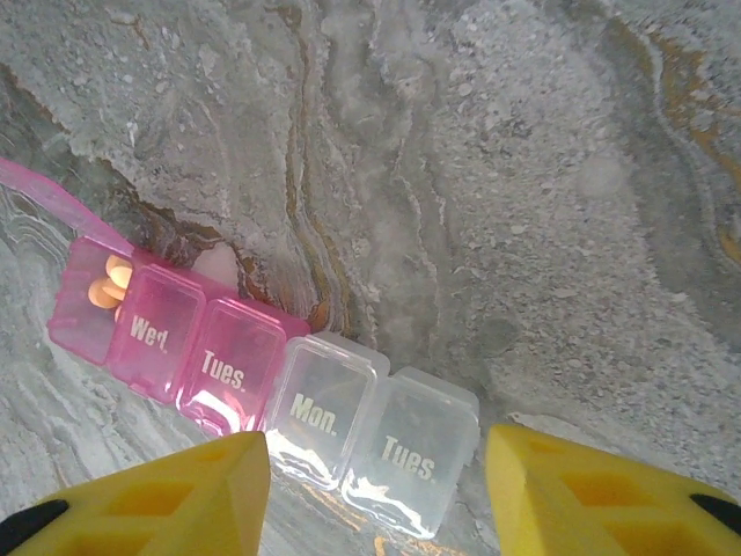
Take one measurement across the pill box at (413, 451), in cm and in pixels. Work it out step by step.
True size ≈ 2.8 cm
Opposite edges: (362, 430), (460, 472)
Size in pixels = √((460 − 362)² + (472 − 430)²) = 107 px
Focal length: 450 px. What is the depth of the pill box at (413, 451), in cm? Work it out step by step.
Depth = focal length × true size ÷ size in pixels = 450 × 2.8 ÷ 107 = 11.8 cm
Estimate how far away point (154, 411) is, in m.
0.169
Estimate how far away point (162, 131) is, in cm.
16.6
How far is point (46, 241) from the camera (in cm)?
18.1
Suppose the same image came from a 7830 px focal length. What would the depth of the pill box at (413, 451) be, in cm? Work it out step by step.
Depth = focal length × true size ÷ size in pixels = 7830 × 2.8 ÷ 107 = 204.9 cm
